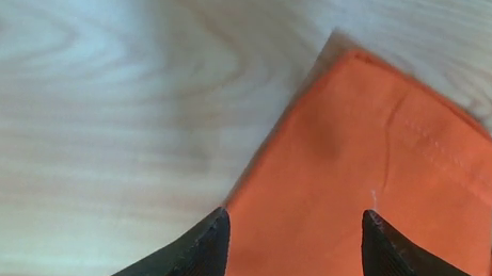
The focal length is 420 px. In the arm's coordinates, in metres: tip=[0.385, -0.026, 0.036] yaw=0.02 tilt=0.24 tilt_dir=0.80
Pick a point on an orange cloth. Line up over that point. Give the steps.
Orange cloth: at (369, 140)
Where the gripper would land: (284, 178)
Offset right in the picture ≈ 0.033 m
Offset up in the picture ≈ 0.016 m
Picture right, in the arm's axes = (cos(yaw), sin(yaw)) = (cos(0.02), sin(0.02)) = (1.000, 0.020)
Picture up, in the arm's axes = (-sin(yaw), cos(yaw)) = (-0.020, 1.000)
Move = offset right × picture right + offset up × picture up = 0.033 × (1.000, 0.020) + 0.016 × (-0.020, 1.000) = (0.033, 0.017) m
Goal = tip + move = (0.385, -0.026) + (0.033, 0.017) = (0.418, -0.009) m
Length of the move = √(0.033² + 0.017²) = 0.037 m
Lined up before the move (within 0.02 m)? 0.037 ≥ 0.02, so no
